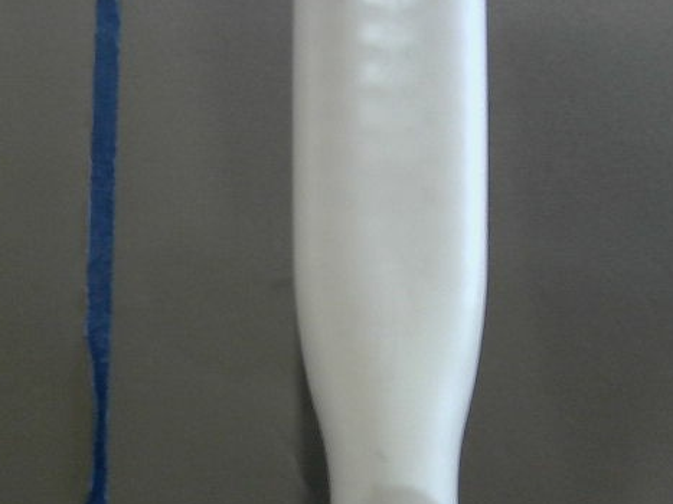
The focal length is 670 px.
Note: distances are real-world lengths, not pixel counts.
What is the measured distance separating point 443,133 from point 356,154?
0.85 inches

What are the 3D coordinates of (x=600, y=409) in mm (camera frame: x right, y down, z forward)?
(91, 55, 234)

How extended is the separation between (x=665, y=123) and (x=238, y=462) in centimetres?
19.3

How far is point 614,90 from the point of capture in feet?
0.75

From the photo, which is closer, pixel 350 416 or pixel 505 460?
pixel 350 416

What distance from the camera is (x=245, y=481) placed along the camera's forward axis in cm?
24.7

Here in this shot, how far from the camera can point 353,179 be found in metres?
0.16

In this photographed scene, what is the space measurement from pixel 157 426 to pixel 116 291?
0.174ft

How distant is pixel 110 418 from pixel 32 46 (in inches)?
5.69

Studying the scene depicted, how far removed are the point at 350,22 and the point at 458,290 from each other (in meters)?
0.07

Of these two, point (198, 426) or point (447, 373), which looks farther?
point (198, 426)

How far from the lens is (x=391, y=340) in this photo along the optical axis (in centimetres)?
15.4

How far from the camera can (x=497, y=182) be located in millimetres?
235

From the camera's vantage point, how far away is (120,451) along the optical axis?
9.92 inches

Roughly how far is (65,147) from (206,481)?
0.447 feet

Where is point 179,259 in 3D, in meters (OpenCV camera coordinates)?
(-0.058, 0.003, 0.247)

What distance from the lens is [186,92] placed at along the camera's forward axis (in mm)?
244

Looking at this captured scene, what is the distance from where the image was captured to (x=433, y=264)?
0.16 meters

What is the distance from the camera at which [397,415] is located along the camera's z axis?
152 mm

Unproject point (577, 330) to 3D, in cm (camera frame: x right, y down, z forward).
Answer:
(8.4, 2.7, 23.4)

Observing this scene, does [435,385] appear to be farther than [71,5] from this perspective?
No
